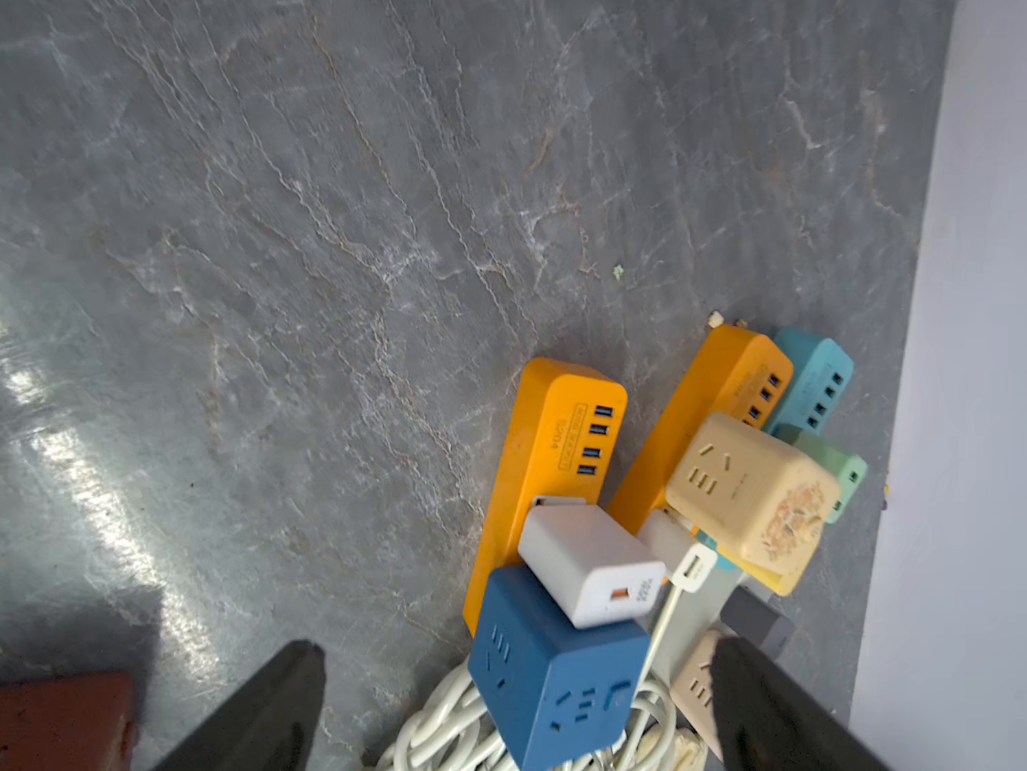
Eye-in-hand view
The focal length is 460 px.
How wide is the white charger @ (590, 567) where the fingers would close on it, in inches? Best guess: 1.9 inches.
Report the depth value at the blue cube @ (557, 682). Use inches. Roughly 7.5 inches from the viewpoint.
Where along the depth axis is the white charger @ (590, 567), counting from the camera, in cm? Depth: 19.5 centimeters.
